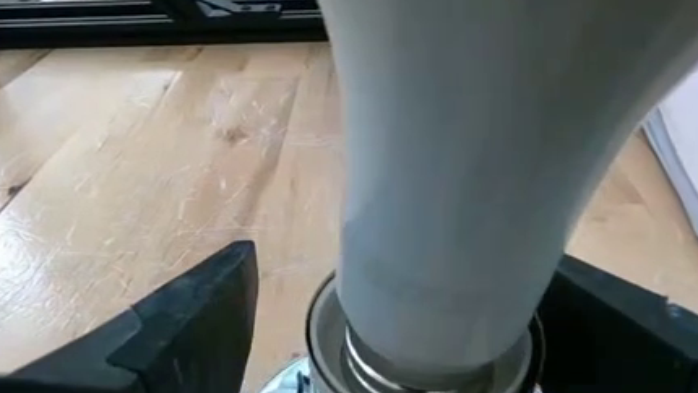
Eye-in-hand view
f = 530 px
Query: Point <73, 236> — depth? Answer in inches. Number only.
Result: 9
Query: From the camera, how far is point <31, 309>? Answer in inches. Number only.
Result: 8
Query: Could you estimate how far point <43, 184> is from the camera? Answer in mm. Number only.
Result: 272
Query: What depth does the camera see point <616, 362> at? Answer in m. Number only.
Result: 0.07
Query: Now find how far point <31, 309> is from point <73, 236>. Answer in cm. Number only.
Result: 4
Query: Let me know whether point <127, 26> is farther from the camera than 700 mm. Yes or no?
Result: no
